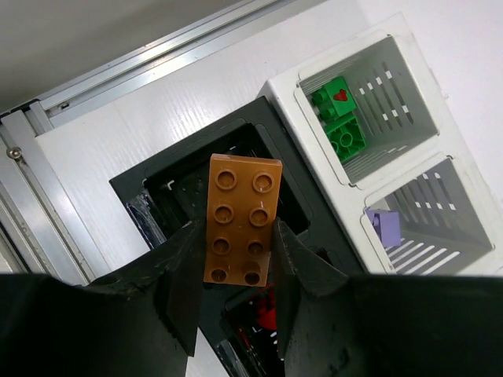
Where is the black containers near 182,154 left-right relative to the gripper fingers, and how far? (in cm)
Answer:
Left 3.5 centimetres
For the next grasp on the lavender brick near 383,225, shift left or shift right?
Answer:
Right
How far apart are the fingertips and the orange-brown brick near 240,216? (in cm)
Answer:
1.1 centimetres
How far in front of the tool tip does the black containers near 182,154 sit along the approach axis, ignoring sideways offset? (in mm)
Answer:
50 millimetres
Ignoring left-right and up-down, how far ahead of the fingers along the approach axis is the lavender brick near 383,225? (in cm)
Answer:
7.4 centimetres
